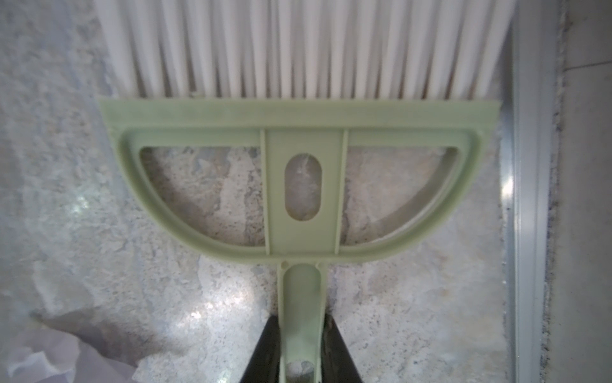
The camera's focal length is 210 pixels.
Q1. Is it the spot at pixel (182, 77) or the spot at pixel (512, 236) that's closer to the camera?
[1] the spot at pixel (512, 236)
[2] the spot at pixel (182, 77)
A1. 2

Q2. What distance separates the pale-green brush at (302, 185) from the camera?
[1] 7 cm
[2] 1 cm
[3] 2 cm
[4] 4 cm
A2. 1

Q3. Find the real distance, not the image one, between the spot at pixel (158, 338) and the pale-green brush at (302, 185).
[1] 19 cm
[2] 4 cm
[3] 9 cm
[4] 2 cm
A3. 3

